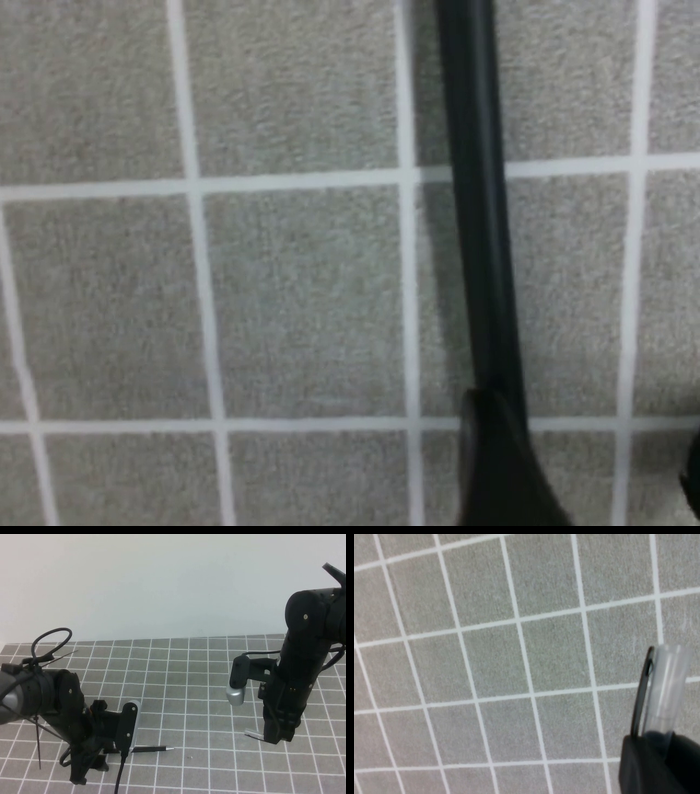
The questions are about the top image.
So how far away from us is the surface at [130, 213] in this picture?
0.12 m

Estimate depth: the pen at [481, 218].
0.11 m

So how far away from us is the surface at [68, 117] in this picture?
0.12 m

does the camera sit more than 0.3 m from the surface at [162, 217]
nope

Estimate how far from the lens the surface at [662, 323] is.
0.12 m

